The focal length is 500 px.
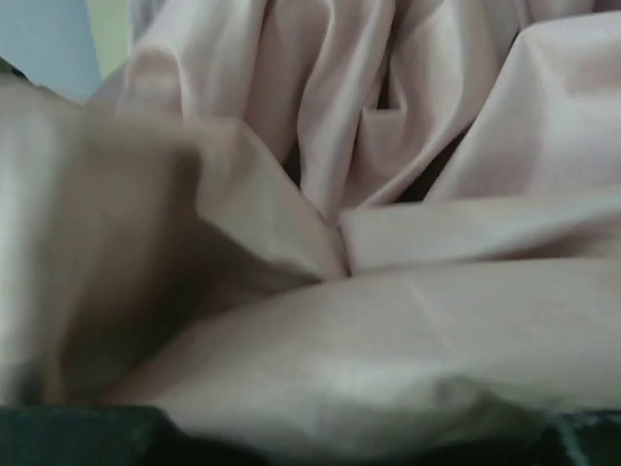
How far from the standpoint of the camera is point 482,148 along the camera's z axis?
0.098 m

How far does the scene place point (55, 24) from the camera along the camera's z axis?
0.549 metres

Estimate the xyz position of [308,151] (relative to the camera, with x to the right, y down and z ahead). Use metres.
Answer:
(0.000, -0.018, 0.112)

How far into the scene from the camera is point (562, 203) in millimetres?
72

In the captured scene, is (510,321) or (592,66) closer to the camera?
(510,321)

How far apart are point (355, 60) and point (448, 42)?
22mm

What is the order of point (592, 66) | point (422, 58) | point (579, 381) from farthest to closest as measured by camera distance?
point (422, 58) > point (592, 66) > point (579, 381)

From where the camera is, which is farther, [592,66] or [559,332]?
[592,66]

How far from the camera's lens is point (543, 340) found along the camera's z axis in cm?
5.7

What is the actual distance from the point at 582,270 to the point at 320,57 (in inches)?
2.96

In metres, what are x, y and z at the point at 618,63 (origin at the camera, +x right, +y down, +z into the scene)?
(0.059, -0.033, 0.089)

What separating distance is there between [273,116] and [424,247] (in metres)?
0.051

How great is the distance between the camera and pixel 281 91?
0.376ft

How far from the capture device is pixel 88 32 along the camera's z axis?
0.565 meters

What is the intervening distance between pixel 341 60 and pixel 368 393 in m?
0.079

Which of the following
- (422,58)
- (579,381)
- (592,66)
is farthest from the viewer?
(422,58)

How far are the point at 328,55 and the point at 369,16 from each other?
14 mm

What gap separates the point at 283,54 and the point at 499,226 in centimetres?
6.6

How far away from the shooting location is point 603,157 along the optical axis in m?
0.085

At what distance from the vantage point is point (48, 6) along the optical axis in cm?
53.6

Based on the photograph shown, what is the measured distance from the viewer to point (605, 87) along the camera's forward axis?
0.296ft

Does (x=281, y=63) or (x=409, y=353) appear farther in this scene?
(x=281, y=63)

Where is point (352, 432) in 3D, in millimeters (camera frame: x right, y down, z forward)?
(5, 25, 62)
